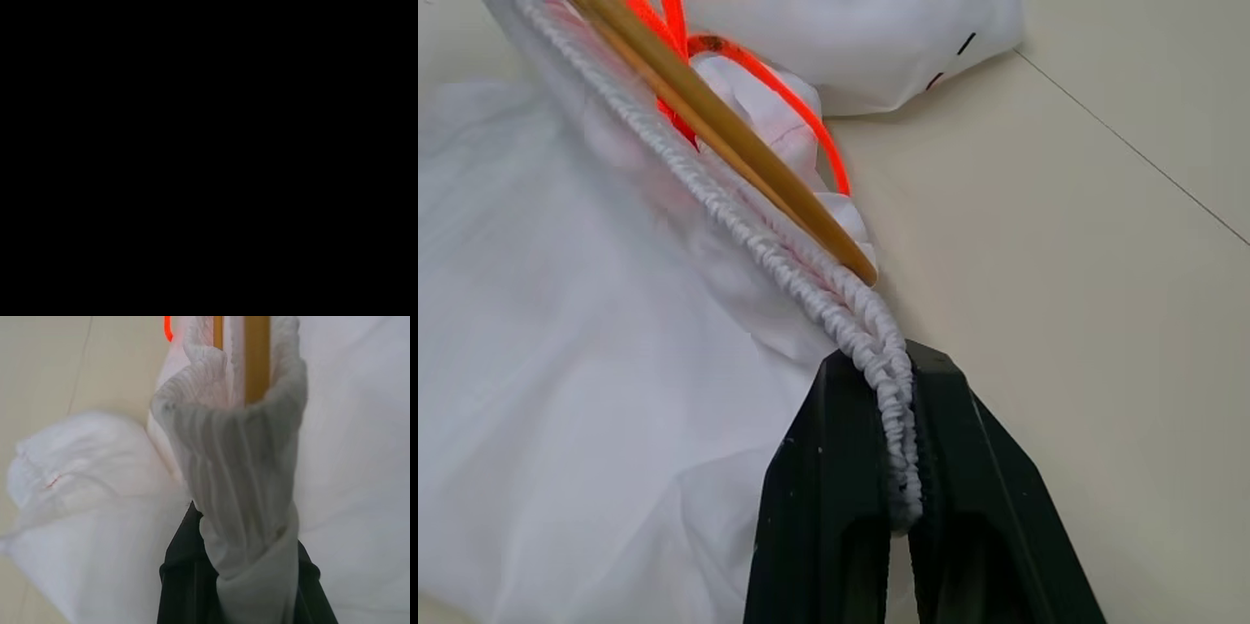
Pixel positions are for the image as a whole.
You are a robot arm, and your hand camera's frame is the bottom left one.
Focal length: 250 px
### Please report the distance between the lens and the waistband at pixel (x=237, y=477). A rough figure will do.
7 centimetres.

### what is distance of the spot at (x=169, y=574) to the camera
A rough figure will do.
6 centimetres.

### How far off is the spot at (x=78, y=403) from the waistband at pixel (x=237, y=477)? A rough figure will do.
25 centimetres.

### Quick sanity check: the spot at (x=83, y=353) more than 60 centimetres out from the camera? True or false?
False.

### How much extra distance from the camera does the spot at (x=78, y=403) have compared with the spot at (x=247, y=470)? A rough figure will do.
20 centimetres.

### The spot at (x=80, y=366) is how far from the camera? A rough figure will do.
27 centimetres.

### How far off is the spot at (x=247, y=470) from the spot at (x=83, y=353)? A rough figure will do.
29 centimetres.

